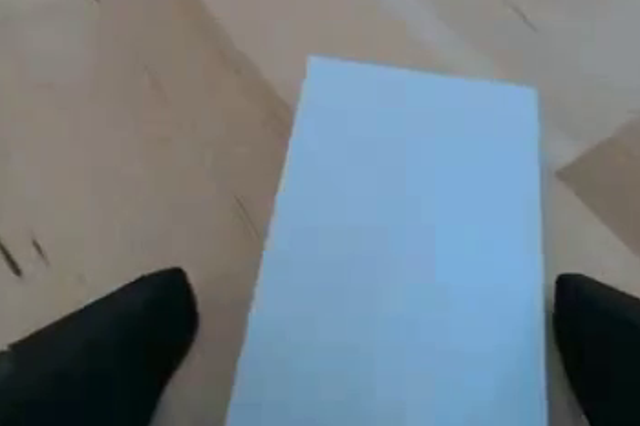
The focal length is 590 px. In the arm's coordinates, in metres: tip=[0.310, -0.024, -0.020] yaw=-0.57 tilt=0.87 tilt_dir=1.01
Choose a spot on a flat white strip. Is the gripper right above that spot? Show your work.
Flat white strip: pixel (410, 242)
Where the gripper would land: (373, 301)
Error right in the picture: about 0.006 m
Error up in the picture: about 0.007 m
Picture right, in the arm's axes = (cos(yaw), sin(yaw)) = (cos(-0.57), sin(-0.57)) = (0.842, -0.540)
Picture up, in the arm's axes = (-sin(yaw), cos(yaw)) = (0.540, 0.842)
Move = error right * picture right + error up * picture up = 0.006 * (0.842, -0.540) + 0.007 * (0.540, 0.842) = (0.009, 0.003) m
Goal = tip + move = (0.310, -0.024) + (0.009, 0.003) = (0.319, -0.021) m
Distance to move = sqrt(0.009^2 + 0.003^2) = 0.009 m
Lined up (within 0.02 m)? 0.009 < 0.02, so yes
